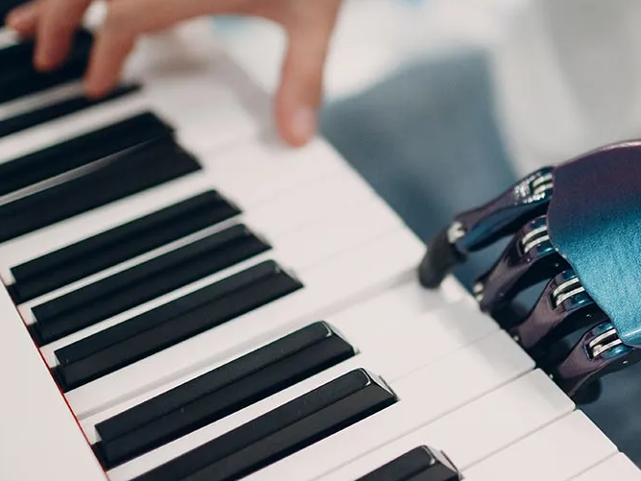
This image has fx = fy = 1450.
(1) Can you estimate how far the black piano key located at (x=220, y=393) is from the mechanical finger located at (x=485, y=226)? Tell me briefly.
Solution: 104 mm or so.
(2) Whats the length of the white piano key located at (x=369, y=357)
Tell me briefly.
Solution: Around 139 mm long.
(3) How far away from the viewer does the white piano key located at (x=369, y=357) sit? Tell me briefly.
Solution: 496 mm.
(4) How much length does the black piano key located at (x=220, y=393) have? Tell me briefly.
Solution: Approximately 90 mm.
